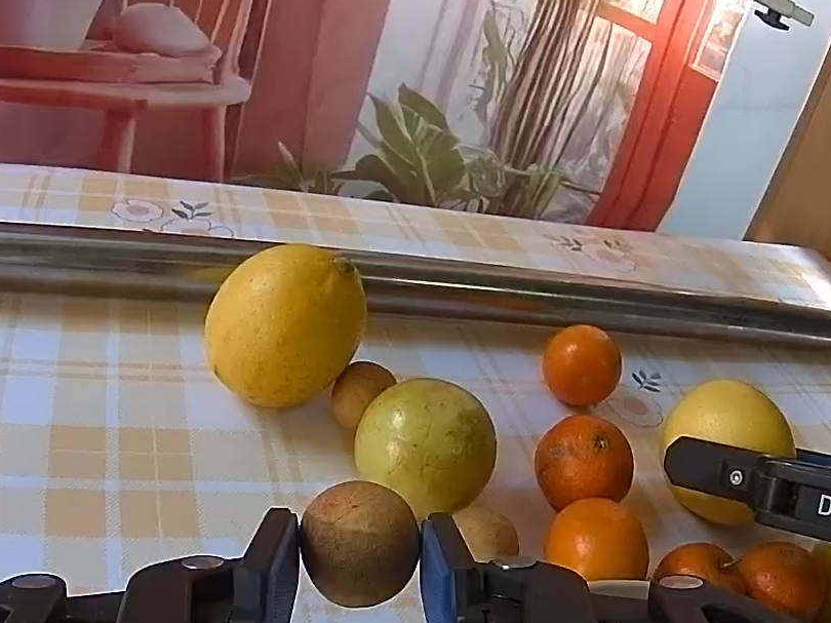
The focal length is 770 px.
the big lemon near (285, 321) distance from viewpoint: 25.6 cm.
the small brown fruit near (359, 534)/the greenish-yellow fruit near (428, 441) closer to camera: The small brown fruit.
the big lemon near (285, 321) width across: 5.2 cm.
